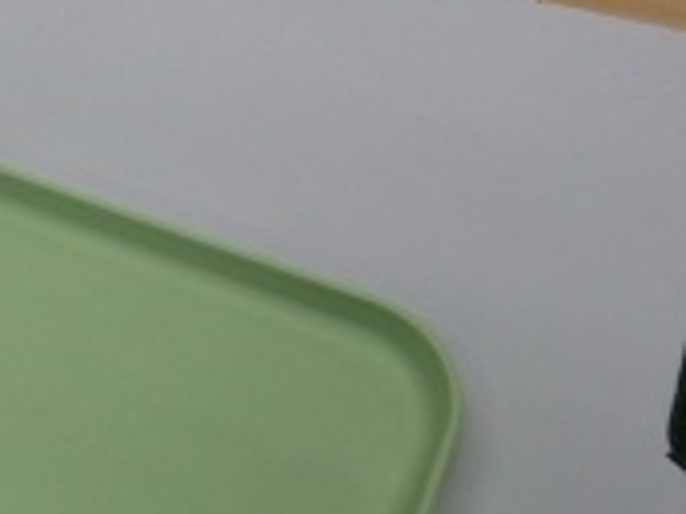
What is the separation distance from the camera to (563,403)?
0.252 metres

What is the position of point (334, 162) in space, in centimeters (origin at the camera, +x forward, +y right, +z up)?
(31.2, -0.4, 3.4)

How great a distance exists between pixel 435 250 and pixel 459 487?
8.2 cm

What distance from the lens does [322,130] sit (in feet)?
1.063

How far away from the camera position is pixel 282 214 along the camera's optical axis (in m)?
0.292

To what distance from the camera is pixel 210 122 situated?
0.322m

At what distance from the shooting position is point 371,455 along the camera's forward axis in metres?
0.232

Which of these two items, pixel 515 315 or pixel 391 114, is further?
pixel 391 114

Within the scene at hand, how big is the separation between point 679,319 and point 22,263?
0.658 ft

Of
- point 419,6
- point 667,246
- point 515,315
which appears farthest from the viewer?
point 419,6

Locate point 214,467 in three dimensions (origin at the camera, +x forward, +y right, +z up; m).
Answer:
(0.225, -0.034, -0.055)

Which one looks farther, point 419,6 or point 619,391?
point 419,6

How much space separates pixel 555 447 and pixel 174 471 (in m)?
0.101

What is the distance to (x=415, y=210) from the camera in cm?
29.8

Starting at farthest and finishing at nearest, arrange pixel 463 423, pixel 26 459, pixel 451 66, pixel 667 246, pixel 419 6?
pixel 419 6
pixel 451 66
pixel 667 246
pixel 463 423
pixel 26 459

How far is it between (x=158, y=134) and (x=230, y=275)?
0.079 metres

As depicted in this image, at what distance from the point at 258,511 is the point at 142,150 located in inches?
5.73

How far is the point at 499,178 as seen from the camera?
31.2 centimetres

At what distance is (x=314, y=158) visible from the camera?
31.2 centimetres

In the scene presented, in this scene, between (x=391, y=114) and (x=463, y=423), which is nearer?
(x=463, y=423)

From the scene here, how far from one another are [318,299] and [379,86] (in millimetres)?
117

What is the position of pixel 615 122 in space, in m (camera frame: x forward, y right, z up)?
(0.337, 0.098, 0.050)

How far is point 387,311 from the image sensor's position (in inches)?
9.97
